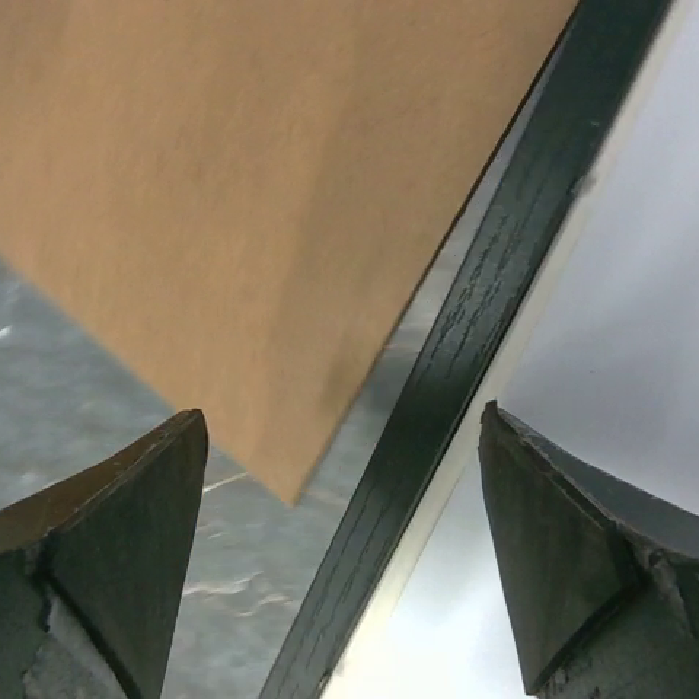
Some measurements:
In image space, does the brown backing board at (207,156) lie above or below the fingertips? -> above
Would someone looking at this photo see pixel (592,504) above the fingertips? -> no
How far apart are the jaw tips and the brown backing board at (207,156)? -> 97 mm
